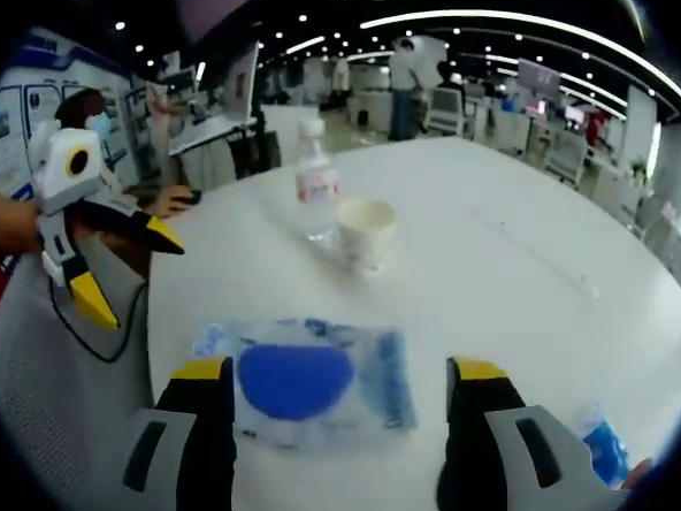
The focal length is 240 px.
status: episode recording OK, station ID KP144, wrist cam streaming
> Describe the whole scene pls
A white table with a curved edge holds a clear and blue packet, a paper cup and a clear plastic bottle, with gripper jaws in the foreground. On the left there's a second yellow-tipped gripper and a person wearing a face mask. Behind is a busy open office with desks, chairs, people and bright strip lights on a dark ceiling.
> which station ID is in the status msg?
The station ID is KP144.
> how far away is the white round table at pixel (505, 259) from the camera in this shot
Approx. 317 mm.
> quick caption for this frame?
A gripper's jaws are open over a clear and blue plastic packet on a white table, with a bottle and a cup behind it.
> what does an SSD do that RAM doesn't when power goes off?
Keeps its stored data
